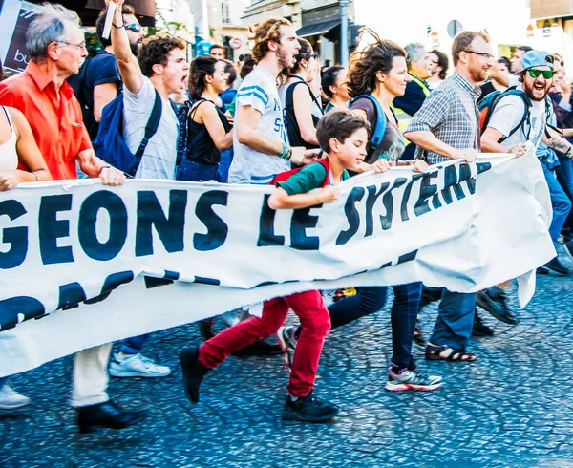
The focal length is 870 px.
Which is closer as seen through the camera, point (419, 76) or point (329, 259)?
point (329, 259)

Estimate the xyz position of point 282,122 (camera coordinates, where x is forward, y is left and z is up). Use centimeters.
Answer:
(501, 2, 64)

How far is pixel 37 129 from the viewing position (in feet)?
12.8

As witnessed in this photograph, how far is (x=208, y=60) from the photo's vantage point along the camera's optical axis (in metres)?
6.09

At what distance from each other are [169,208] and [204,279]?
365mm

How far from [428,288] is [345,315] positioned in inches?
41.2

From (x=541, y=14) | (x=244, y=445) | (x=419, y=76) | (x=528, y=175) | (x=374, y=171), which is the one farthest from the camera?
(x=541, y=14)

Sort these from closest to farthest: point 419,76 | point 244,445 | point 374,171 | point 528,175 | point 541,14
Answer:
point 244,445
point 374,171
point 528,175
point 419,76
point 541,14

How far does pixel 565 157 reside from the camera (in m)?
7.59

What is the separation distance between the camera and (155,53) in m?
4.85

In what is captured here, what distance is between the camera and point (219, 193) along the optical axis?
405 centimetres

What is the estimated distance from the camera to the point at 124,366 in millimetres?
4621

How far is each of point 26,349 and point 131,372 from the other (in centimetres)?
107

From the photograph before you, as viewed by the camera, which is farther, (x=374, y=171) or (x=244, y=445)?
(x=374, y=171)

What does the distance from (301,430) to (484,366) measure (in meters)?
1.36

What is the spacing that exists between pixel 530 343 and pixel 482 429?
4.85ft

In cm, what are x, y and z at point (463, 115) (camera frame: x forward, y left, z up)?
(503, -102, 69)

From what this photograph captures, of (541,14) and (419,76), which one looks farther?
(541,14)

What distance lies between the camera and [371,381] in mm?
4527

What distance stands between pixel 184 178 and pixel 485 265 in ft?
6.07

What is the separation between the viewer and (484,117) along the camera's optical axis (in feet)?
19.4

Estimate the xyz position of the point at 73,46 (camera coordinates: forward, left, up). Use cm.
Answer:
(399, 98, 86)

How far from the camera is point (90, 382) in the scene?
3.78m
